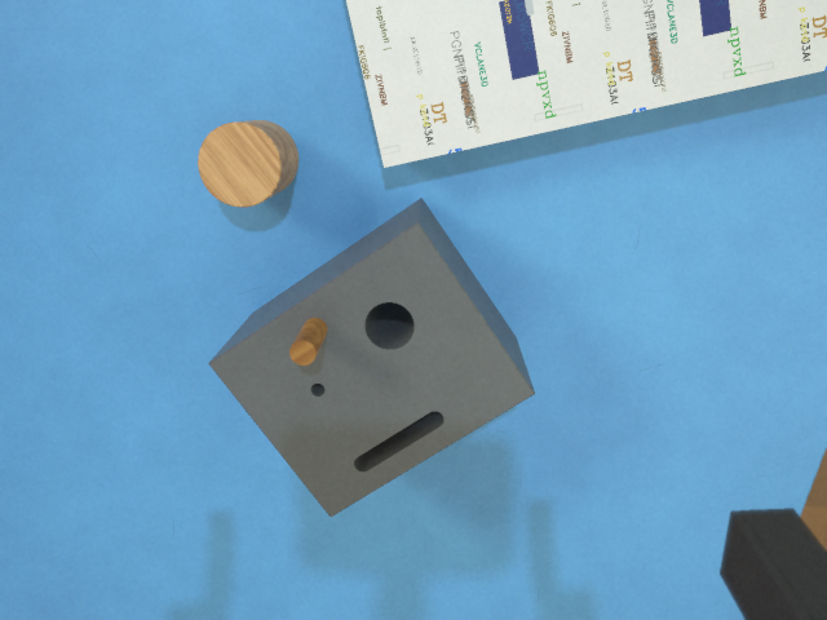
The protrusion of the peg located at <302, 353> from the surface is 0.025 meters.
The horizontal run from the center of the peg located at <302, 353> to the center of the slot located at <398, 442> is 0.050 meters.
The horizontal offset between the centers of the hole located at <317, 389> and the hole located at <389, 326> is 0.034 meters.
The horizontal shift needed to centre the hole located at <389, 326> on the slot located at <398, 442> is 0.043 meters.
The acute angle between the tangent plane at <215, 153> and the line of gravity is 90°.
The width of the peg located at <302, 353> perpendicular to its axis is 0.008 meters.
